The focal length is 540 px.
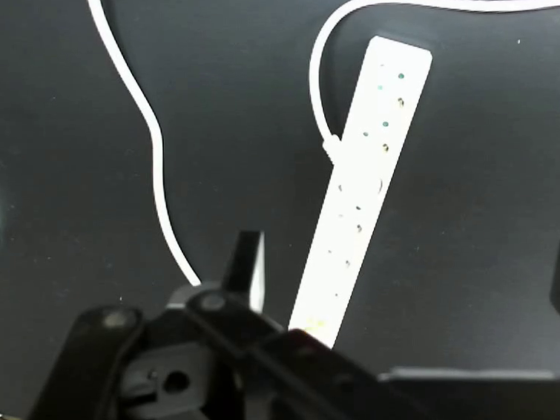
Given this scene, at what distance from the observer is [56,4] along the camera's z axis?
1.617 ft

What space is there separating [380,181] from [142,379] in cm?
39.6

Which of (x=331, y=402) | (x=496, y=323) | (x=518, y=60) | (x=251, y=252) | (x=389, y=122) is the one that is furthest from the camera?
(x=496, y=323)

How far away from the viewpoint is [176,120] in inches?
20.40

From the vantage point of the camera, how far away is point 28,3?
0.500 meters

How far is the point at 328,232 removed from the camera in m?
0.516

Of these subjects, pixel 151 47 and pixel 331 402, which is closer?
pixel 331 402

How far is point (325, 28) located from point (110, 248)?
1.136ft

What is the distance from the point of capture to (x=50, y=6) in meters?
0.495

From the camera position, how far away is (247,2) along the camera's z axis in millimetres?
448

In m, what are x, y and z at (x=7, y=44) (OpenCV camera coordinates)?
(-0.257, -0.158, 0.527)

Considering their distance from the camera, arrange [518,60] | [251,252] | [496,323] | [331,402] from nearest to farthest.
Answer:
[331,402], [251,252], [518,60], [496,323]

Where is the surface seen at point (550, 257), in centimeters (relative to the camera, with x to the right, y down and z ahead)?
(24.8, 4.4, 48.8)

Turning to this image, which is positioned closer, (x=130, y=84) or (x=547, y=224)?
(x=547, y=224)

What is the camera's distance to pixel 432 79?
0.438m

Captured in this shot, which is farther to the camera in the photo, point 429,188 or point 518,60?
point 429,188

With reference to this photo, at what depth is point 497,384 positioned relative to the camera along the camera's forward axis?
0.094 m

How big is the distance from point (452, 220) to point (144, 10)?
0.332 metres

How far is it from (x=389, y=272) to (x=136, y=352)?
18.03 inches

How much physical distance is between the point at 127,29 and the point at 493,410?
475 millimetres

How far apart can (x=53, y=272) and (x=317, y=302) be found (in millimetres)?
327

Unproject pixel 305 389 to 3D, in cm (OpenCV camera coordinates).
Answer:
(0.4, 2.7, 8.4)

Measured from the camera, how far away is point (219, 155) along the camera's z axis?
525mm
